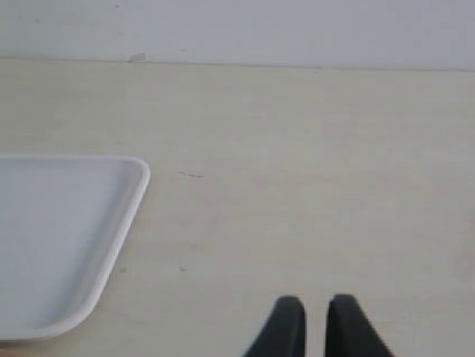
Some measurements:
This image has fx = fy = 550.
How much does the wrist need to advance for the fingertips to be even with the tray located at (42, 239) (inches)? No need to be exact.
About 10 inches.
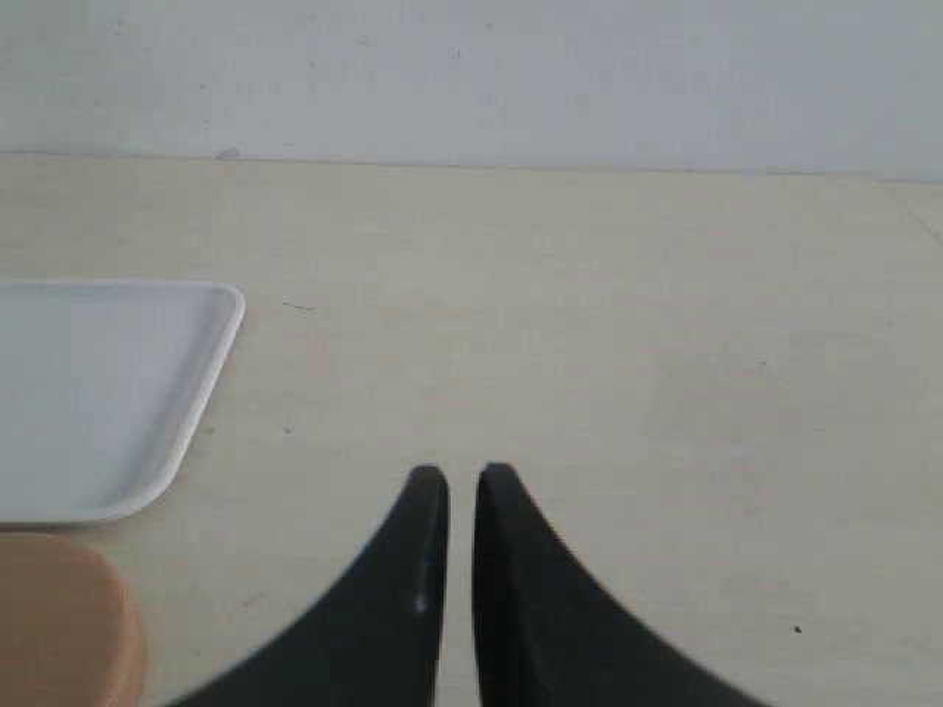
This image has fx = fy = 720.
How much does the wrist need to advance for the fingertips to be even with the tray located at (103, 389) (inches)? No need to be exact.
About 10 inches.
